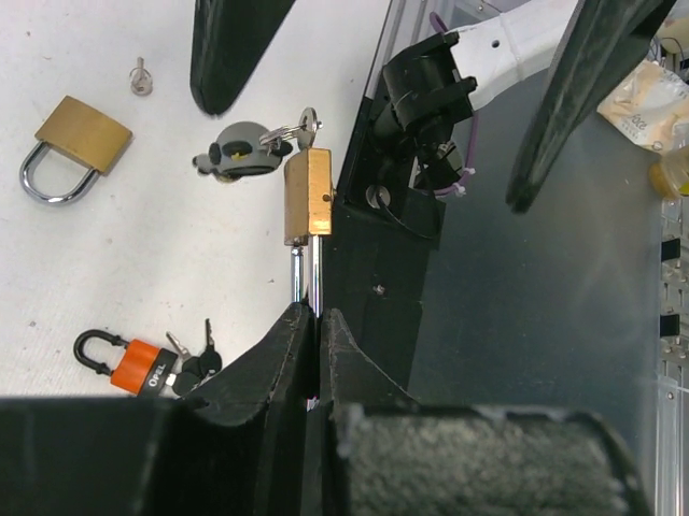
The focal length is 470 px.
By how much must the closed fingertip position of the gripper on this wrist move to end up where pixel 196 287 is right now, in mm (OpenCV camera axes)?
(-132, 9, 292)

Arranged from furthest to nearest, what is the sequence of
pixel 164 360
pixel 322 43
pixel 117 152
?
pixel 322 43 → pixel 117 152 → pixel 164 360

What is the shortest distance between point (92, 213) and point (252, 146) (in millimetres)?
327

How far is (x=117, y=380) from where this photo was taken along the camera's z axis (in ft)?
1.252

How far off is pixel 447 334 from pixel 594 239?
289mm

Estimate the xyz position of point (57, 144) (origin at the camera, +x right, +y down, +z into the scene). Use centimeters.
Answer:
(-25.7, -10.2, 40.9)

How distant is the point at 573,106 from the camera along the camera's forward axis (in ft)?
0.328

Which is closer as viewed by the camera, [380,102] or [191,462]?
[191,462]

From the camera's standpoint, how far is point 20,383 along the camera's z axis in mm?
371

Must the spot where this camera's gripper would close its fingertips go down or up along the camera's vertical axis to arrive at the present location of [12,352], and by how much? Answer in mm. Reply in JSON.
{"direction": "down", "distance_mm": 59}

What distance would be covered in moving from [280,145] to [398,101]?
0.308 meters

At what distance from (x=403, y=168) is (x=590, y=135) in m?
0.346

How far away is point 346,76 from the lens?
56.6 cm

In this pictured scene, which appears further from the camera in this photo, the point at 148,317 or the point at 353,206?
the point at 353,206

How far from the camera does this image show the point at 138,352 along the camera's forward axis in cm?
39.1

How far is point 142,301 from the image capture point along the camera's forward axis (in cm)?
42.1

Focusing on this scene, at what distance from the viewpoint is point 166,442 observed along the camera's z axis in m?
0.036

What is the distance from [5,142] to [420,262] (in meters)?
0.427

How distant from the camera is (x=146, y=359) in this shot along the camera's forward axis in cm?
39.0

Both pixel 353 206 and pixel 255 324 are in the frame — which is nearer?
pixel 255 324

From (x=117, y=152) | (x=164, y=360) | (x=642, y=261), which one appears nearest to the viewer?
(x=164, y=360)

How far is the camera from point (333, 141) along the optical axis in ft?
1.760

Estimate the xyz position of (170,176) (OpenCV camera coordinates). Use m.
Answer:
(-0.172, -0.081, 0.457)

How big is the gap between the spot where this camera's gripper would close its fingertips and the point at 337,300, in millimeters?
339

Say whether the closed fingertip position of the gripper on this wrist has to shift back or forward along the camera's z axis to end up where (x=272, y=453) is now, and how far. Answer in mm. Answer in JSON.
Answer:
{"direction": "back", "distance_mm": 80}

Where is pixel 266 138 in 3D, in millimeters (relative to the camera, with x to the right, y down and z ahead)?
(-28, -42, 164)

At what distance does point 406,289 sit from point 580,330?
259 mm
